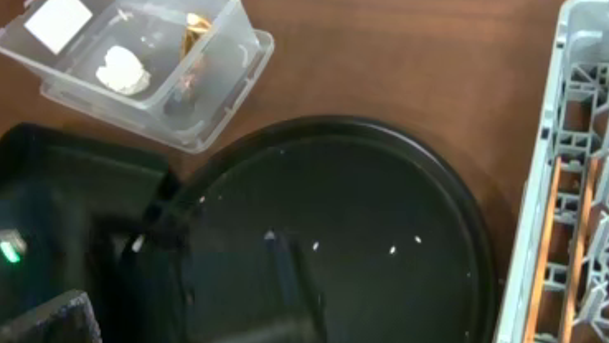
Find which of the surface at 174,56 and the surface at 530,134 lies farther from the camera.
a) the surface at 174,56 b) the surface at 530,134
a)
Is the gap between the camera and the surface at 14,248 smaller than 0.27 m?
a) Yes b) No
a)
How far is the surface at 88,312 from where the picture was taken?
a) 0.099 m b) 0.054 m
a)
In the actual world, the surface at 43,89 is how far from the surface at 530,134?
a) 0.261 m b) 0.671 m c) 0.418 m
b)
